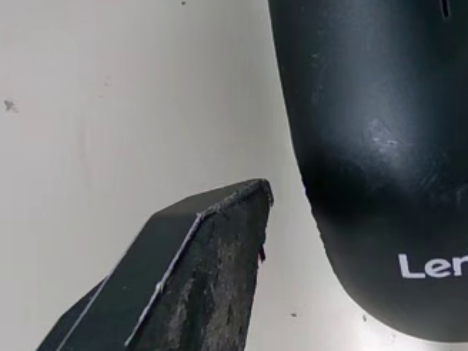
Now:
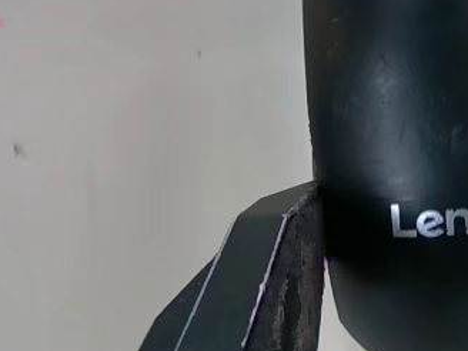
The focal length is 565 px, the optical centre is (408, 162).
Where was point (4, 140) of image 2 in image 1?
out of view
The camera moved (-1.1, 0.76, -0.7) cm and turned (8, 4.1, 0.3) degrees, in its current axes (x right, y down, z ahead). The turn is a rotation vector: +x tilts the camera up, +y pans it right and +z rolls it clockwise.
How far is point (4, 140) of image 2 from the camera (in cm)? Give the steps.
Same point in image 1: out of view, so can't triangulate
Depth: about 12.8 cm
